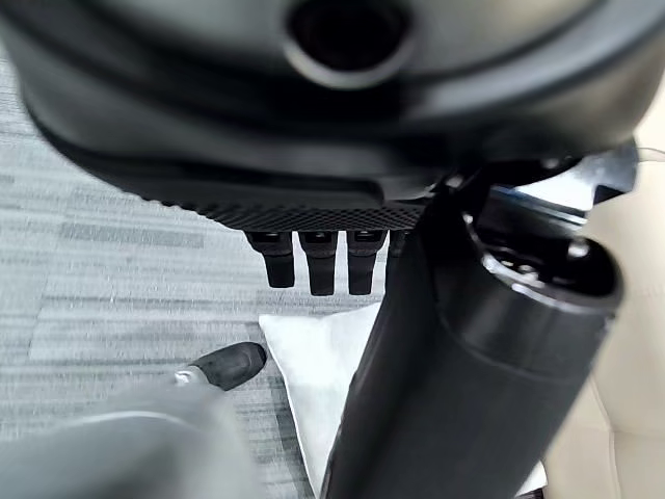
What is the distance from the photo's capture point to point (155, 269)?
0.59m

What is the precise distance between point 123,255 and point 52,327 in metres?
0.16

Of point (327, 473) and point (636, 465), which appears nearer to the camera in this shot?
point (327, 473)

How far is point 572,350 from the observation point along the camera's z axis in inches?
2.10

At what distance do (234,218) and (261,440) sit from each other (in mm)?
558

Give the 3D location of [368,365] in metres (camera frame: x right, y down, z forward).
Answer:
(0.005, 0.026, 0.079)

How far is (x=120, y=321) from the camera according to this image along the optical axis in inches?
21.81

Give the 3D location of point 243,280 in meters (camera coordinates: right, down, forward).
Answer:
(-0.205, 0.036, 0.617)

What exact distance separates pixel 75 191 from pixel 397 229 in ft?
2.40

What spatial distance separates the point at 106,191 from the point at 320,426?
58.4 cm

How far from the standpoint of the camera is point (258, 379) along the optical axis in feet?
1.83

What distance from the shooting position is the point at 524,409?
0.06 metres

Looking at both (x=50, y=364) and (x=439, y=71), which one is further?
(x=50, y=364)

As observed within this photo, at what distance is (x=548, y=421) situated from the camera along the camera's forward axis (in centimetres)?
6.0

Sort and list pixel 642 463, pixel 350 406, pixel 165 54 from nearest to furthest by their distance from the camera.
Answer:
1. pixel 165 54
2. pixel 350 406
3. pixel 642 463

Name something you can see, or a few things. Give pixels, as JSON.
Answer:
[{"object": "white cushion", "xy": [323, 359]}]

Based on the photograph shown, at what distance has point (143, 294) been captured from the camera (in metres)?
0.57

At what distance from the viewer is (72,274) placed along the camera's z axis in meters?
0.56
